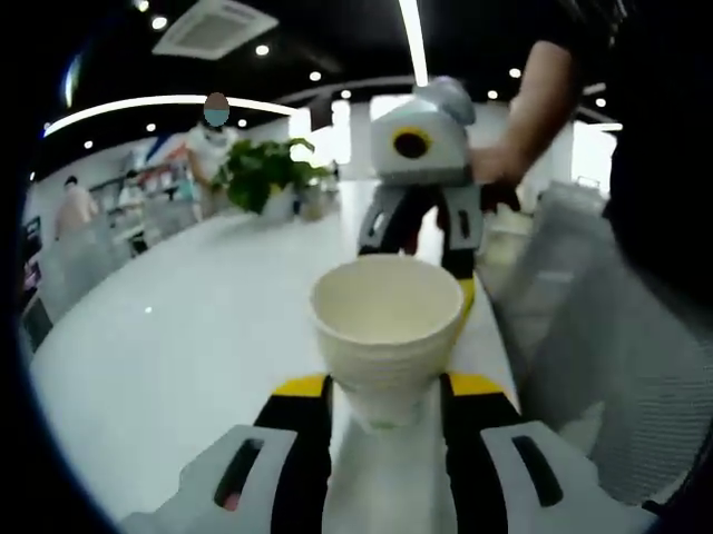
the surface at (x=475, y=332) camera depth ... 24.5cm
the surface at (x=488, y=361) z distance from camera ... 20.6cm
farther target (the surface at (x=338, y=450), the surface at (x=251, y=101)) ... the surface at (x=251, y=101)
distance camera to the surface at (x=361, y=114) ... 419.5cm
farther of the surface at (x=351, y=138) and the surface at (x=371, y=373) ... the surface at (x=351, y=138)
